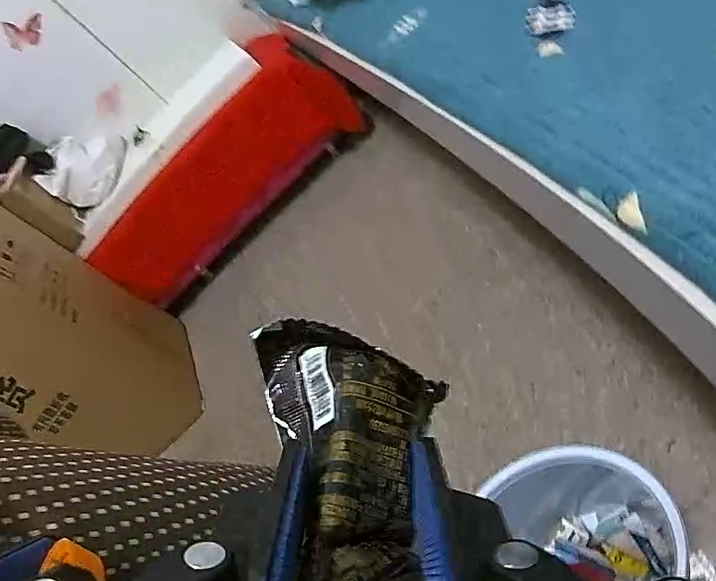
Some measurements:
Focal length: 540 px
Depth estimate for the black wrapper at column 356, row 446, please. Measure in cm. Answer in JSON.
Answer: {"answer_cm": 11.6}
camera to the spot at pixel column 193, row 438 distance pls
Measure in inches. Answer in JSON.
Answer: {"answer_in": 48.6}
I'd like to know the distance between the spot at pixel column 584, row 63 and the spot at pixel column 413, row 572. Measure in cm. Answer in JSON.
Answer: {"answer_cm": 54.7}
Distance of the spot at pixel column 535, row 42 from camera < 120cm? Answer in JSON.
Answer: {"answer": true}
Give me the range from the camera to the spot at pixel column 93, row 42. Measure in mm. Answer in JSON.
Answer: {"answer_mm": 1279}
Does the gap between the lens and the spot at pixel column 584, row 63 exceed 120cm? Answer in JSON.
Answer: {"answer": false}
